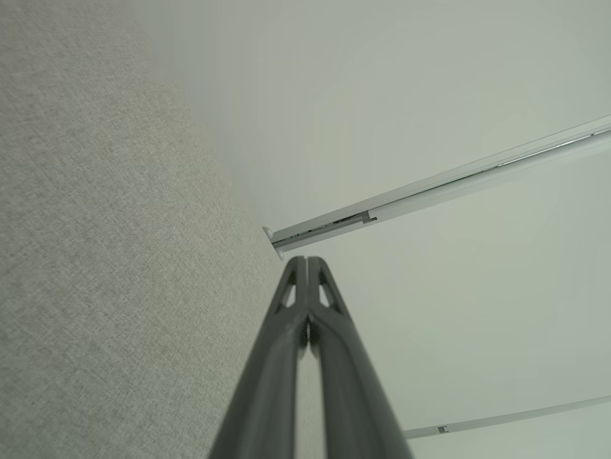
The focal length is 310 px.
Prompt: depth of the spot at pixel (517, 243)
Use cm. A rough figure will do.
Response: Estimated at 79 centimetres.

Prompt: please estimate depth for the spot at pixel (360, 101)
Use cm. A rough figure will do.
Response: It's about 66 centimetres away.

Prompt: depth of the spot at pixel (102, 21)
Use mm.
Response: 266 millimetres.

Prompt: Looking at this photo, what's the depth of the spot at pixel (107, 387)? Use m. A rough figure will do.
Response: Around 0.16 metres.

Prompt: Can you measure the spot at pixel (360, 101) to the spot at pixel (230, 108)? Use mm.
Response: Looks like 278 millimetres.

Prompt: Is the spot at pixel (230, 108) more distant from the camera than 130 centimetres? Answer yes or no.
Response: no

